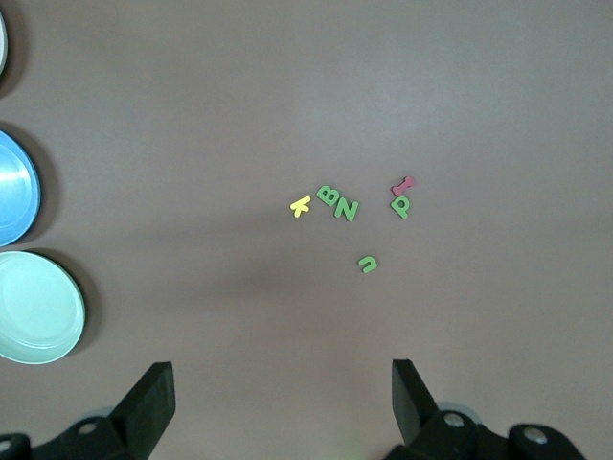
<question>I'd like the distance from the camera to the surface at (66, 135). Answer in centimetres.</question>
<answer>about 56.9 centimetres</answer>
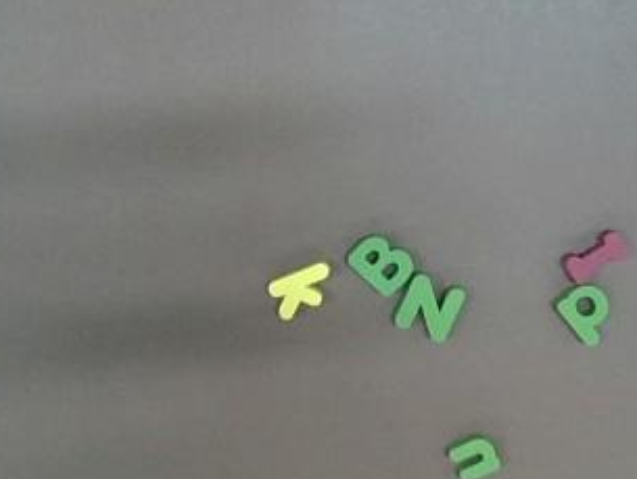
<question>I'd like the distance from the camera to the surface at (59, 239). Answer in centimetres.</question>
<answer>about 43.4 centimetres</answer>
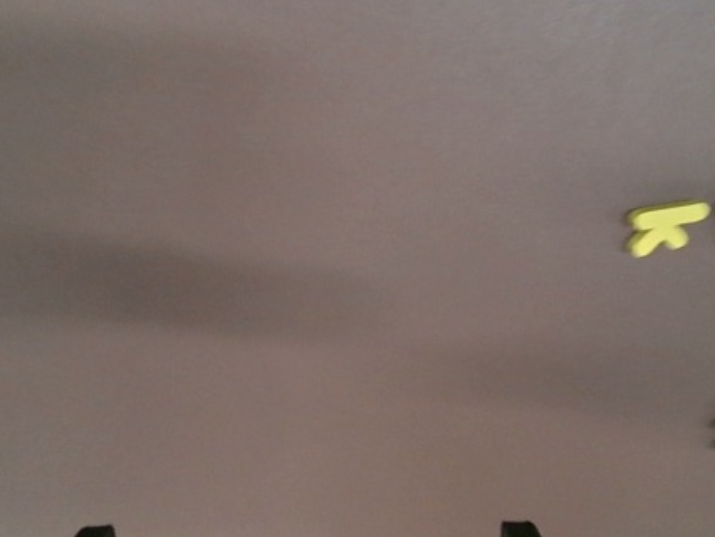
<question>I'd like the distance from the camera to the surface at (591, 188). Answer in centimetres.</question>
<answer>about 30.2 centimetres</answer>
